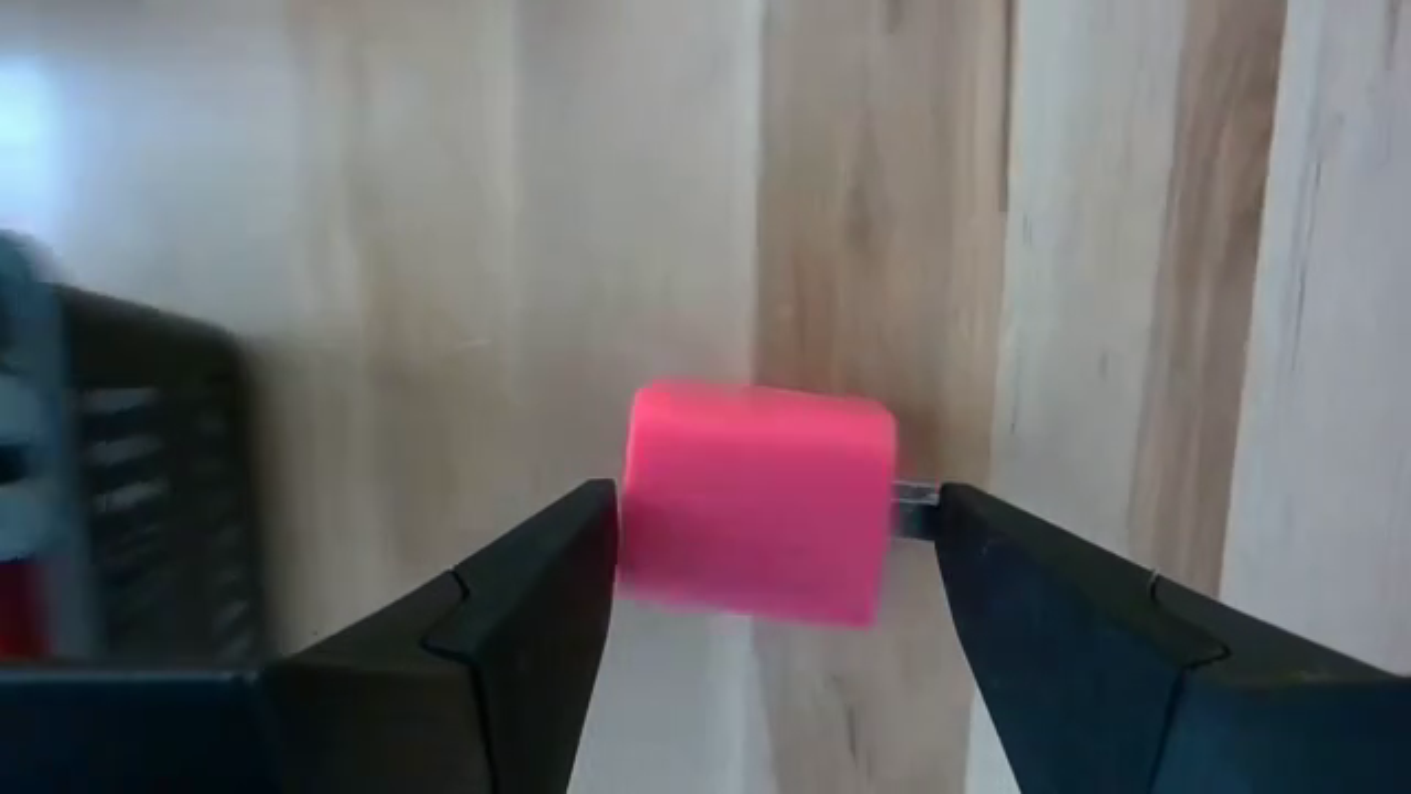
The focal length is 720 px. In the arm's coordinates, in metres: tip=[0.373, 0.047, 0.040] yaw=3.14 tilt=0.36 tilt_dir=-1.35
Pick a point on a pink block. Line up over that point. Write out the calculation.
Pink block: at (759, 501)
Going straight down, the gripper lands at: (775, 527)
Gap right in the image ≈ -0.002 m
Gap up in the image ≈ 0.005 m
Image right, in the arm's axes = (cos(yaw), sin(yaw)) = (cos(3.14), sin(3.14)) = (-1.000, 0.002)
Image up, in the arm's axes = (-sin(yaw), cos(yaw)) = (-0.002, -1.000)
Move = gap right × image right + gap up × image up = -0.002 × (-1.000, 0.002) + 0.005 × (-0.002, -1.000) = (0.002, -0.005) m
Target = tip + move = (0.373, 0.047) + (0.002, -0.005) = (0.375, 0.042) m
Distance to move = √(0.002² + (-0.005)²) = 0.005 m
Lined up to begin with (within 0.02 m)? 0.005 < 0.02, so yes
